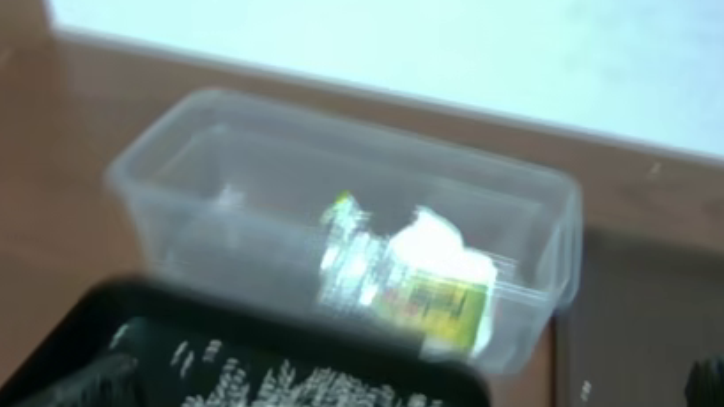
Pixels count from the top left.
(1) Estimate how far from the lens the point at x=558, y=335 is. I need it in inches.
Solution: 16.9 in
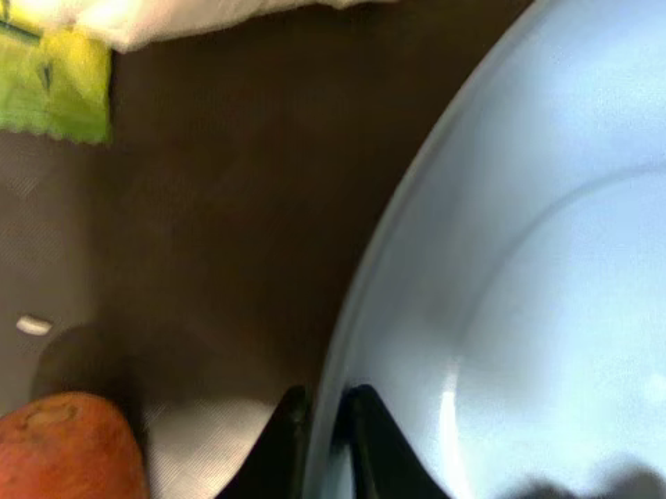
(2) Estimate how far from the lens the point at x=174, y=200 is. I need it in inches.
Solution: 3.7 in
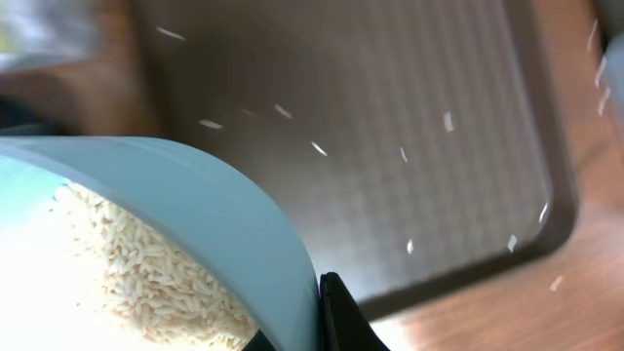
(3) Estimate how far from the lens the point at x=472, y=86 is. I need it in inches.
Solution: 10.0 in
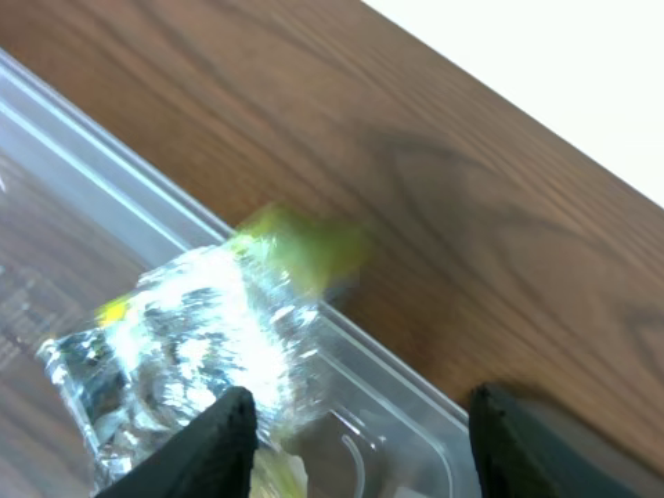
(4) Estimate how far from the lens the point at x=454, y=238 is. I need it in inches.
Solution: 10.9 in
